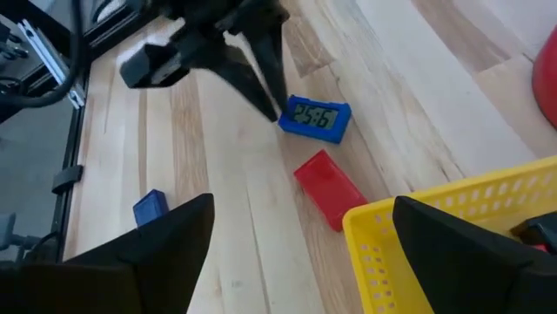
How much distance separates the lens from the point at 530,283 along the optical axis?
0.055 meters

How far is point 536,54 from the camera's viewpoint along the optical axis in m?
0.217

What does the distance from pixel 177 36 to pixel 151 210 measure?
187 millimetres

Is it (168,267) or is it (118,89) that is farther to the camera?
(118,89)

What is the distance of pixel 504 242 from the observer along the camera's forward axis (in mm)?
69

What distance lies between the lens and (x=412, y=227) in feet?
0.309

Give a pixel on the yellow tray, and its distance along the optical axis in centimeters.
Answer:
[452, 205], 17.1 centimeters

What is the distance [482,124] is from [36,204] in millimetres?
577

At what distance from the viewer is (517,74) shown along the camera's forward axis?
0.217 m

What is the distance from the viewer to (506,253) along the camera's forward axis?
63 mm

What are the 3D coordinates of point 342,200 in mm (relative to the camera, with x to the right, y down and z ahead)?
(49, 32, 221)

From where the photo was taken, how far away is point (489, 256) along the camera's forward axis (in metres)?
0.064

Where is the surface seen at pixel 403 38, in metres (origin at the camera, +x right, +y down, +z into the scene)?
(0.120, -0.117, 0.272)

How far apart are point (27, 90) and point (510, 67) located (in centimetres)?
80.4

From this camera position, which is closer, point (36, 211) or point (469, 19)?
point (469, 19)

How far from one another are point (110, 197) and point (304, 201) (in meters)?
0.269

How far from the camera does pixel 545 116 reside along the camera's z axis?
0.651 feet

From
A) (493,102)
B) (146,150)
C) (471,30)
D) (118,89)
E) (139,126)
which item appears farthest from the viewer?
(118,89)

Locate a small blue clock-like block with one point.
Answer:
(315,118)
